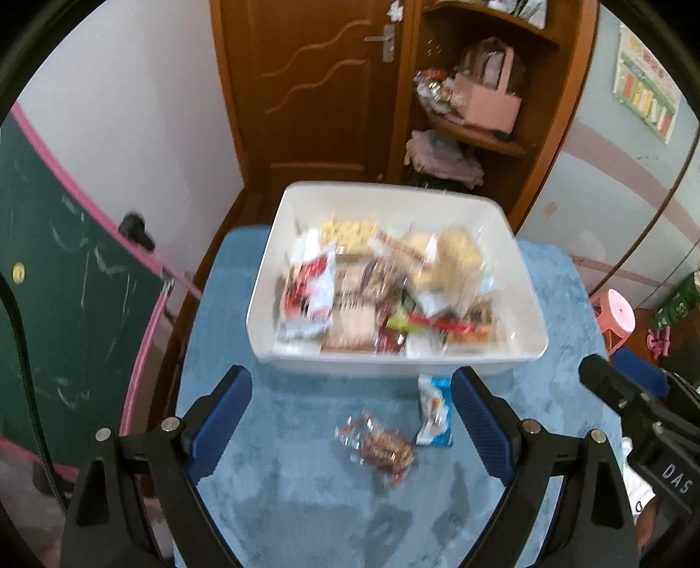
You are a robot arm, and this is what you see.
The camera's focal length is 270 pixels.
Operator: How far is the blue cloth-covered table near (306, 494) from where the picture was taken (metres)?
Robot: 0.224
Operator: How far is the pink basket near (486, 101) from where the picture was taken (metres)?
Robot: 0.570
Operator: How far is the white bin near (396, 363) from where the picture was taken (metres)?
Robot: 0.233
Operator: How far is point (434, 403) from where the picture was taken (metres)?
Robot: 0.256
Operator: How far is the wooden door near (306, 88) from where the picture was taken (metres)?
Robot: 0.976
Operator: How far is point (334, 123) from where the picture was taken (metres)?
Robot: 1.144
